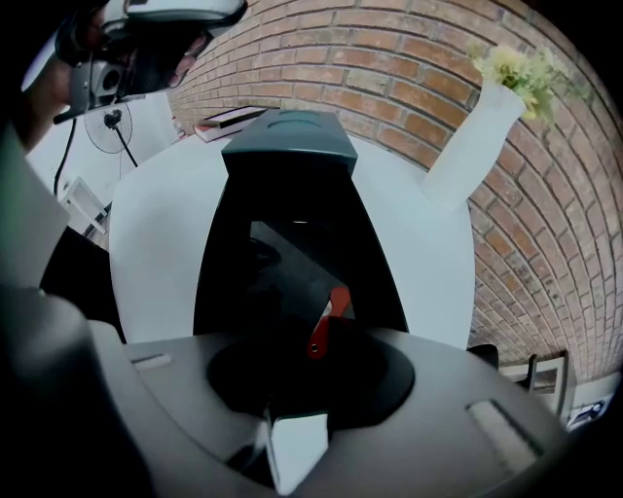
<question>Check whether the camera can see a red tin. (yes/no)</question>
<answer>no</answer>
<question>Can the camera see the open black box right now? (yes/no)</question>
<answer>yes</answer>
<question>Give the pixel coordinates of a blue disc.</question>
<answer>I don't see a blue disc.</answer>
